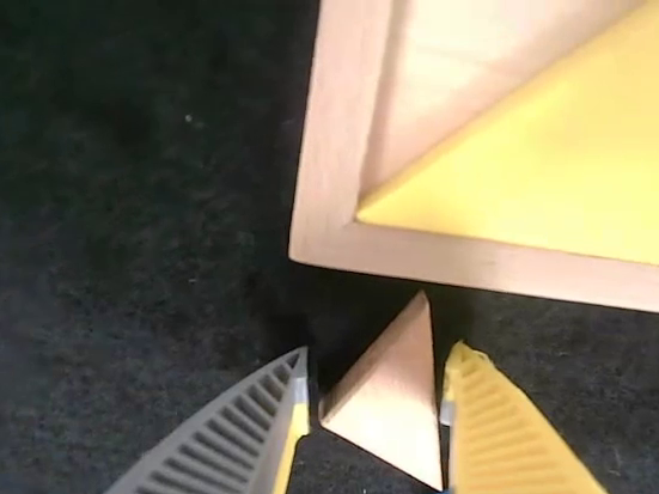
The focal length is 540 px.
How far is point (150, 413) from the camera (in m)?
0.119
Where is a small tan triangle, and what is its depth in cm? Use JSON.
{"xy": [382, 406], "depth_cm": 11.3}
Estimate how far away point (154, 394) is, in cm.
11.7
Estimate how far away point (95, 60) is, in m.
0.085
